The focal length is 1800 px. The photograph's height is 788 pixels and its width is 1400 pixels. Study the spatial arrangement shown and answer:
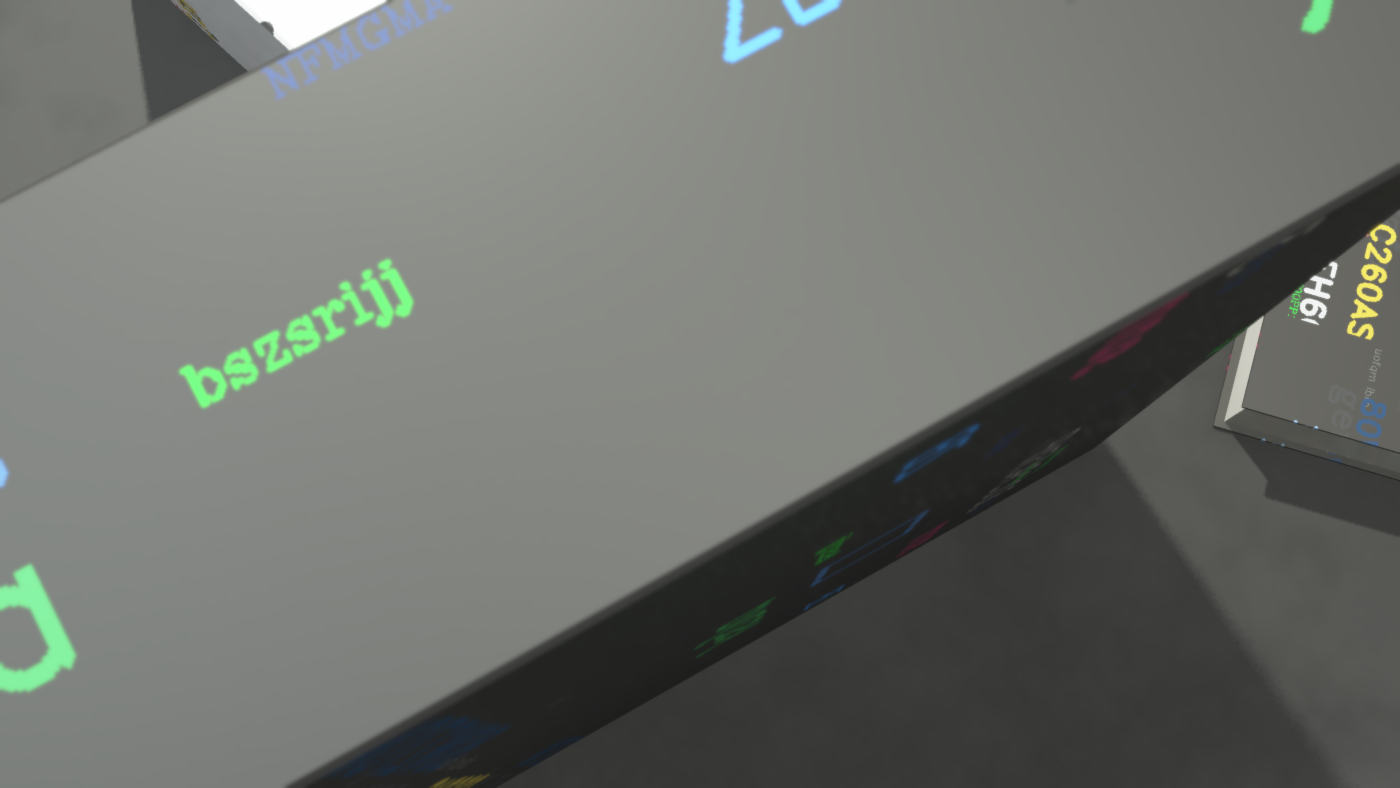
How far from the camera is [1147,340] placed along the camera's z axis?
0.642 ft

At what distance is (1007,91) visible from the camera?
6.76 inches

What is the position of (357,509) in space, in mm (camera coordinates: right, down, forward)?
(-31, 11, 164)

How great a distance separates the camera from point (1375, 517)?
0.378 metres

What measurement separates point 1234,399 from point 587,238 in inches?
9.57

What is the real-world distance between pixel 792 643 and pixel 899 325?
0.702 feet

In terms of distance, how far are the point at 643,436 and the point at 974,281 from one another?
0.112 ft

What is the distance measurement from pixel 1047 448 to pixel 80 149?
0.228 metres

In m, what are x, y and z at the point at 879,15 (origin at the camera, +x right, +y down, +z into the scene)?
(0.017, -0.036, 0.173)

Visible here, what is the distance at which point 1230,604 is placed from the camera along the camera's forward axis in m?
0.375

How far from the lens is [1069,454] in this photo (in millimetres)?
346

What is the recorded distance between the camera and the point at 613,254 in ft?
0.553

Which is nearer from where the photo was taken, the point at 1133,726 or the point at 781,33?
the point at 781,33

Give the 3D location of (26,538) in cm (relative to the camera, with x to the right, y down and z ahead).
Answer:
(-6.1, 1.3, 16.3)

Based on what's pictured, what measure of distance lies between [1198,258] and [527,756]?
0.185 metres

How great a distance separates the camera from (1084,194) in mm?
170

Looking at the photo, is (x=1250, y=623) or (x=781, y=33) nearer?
(x=781, y=33)

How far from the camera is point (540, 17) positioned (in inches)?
6.81

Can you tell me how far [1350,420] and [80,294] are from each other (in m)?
0.269

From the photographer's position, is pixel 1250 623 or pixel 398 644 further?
pixel 1250 623

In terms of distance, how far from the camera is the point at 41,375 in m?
0.166
